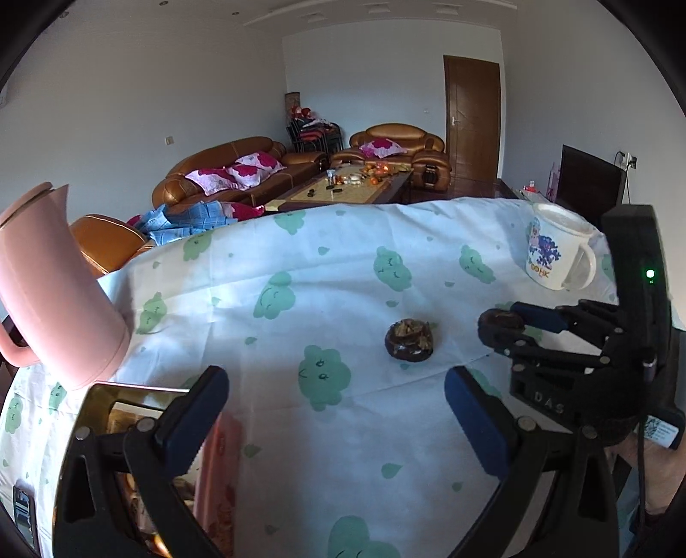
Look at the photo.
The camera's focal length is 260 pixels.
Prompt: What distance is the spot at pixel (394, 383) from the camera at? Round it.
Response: Approx. 20 centimeters

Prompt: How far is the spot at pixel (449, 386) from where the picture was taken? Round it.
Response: Approx. 10 centimeters

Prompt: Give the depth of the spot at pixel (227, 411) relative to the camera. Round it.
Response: Approx. 19 centimeters

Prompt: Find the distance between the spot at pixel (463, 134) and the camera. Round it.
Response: Approx. 314 centimeters

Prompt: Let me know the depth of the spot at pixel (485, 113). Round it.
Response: Approx. 280 centimeters

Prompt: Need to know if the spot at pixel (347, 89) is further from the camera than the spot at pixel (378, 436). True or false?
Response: True

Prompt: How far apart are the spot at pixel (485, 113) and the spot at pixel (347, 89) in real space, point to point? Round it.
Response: Approx. 218 centimeters

